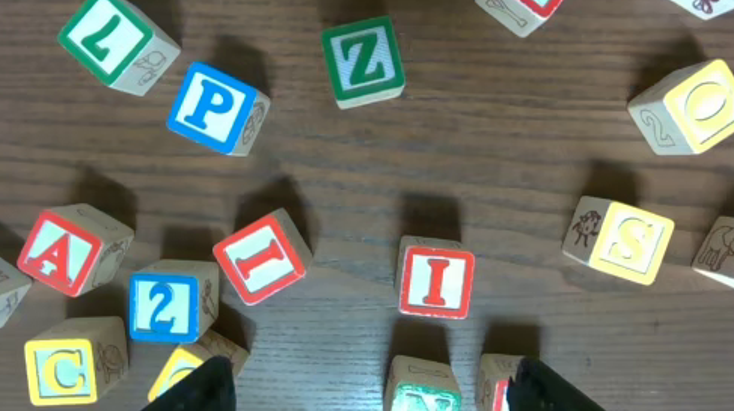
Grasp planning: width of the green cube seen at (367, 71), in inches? 1.2
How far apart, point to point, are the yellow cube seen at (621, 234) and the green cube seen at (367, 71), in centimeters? 12.8
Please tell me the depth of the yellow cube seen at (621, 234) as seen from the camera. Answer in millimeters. 208
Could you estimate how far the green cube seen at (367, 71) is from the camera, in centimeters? 20.0
